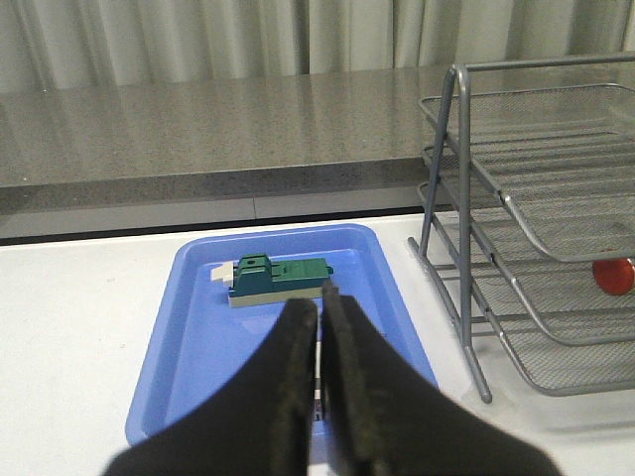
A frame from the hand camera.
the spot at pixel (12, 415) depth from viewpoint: 449 mm
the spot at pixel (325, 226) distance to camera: 658 mm
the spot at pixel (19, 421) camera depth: 442 mm
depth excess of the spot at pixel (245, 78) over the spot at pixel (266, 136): 328 mm
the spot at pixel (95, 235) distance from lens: 722 mm
